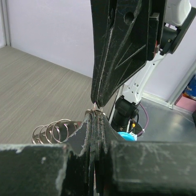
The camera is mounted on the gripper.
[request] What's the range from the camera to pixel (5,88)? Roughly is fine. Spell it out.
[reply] sixty-seven centimetres
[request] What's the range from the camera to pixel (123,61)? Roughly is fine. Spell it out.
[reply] sixteen centimetres
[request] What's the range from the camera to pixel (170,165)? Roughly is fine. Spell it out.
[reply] three centimetres
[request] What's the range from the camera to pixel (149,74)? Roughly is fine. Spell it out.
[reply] fifty-one centimetres
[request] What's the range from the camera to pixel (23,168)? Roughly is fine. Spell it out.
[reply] three centimetres
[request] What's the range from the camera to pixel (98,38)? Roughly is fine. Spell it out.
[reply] fourteen centimetres
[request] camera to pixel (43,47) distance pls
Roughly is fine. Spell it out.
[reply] ninety-one centimetres
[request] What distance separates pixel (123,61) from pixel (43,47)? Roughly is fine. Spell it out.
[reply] eighty-seven centimetres
